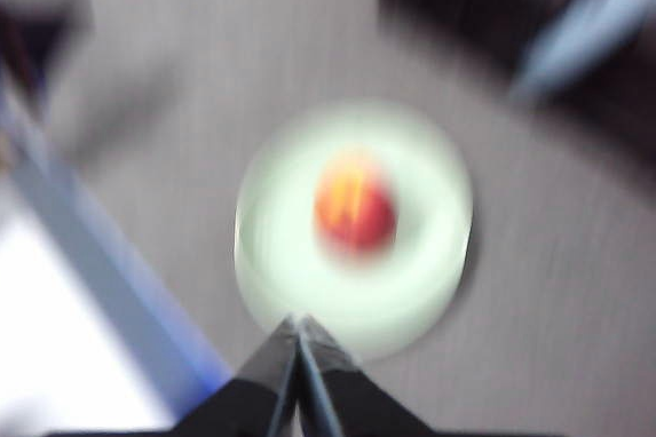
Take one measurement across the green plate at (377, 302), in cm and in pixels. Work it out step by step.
Real size ≈ 21.6 cm
Edges: (237, 203), (466, 249)
Apparent size = sqrt((466 - 237)^2 + (249 - 203)^2) = 234 px
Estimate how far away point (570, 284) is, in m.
0.41
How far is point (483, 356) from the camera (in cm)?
39.6
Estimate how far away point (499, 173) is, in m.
0.47
